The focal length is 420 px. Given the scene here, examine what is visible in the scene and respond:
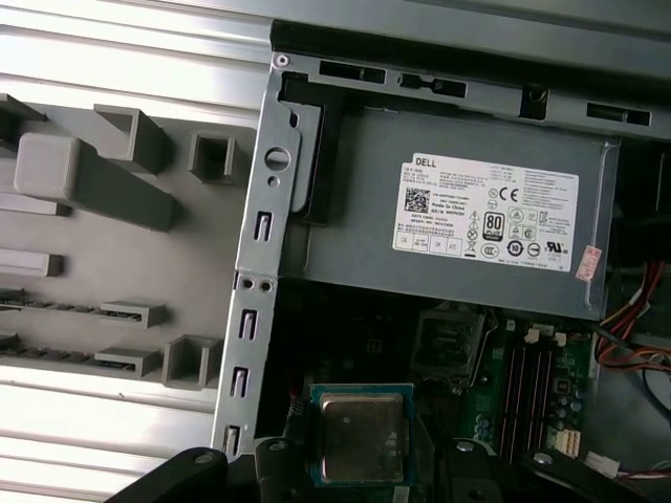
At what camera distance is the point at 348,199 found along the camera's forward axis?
0.573ft

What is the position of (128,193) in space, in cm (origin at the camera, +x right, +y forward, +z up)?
(-12.4, 24.6, 3.8)

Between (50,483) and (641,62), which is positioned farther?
(641,62)

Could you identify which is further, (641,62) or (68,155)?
(641,62)

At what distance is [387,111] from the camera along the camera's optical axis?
0.177 metres

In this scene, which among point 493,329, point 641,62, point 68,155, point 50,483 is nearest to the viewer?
point 68,155

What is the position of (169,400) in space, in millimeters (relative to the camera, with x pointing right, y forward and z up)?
(-132, 327, -114)

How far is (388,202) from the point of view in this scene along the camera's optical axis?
0.175m

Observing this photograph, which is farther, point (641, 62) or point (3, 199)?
point (641, 62)

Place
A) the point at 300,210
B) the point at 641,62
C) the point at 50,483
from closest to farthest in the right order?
the point at 300,210 < the point at 50,483 < the point at 641,62

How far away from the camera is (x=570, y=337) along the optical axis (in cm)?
30.6

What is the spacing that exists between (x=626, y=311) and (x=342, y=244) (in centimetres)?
22.4

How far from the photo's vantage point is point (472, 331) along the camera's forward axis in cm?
29.7

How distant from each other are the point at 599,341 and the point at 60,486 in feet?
1.385

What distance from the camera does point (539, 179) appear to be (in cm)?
17.7

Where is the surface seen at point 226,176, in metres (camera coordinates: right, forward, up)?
(-0.078, 0.296, 0.058)

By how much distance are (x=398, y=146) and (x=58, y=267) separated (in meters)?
0.285

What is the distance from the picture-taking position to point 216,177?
319 millimetres

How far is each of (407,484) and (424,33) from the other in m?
0.336

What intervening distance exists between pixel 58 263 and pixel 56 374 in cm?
8.9

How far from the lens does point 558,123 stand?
17.1cm

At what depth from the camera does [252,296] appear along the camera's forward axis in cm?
15.7

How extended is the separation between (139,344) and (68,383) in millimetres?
69
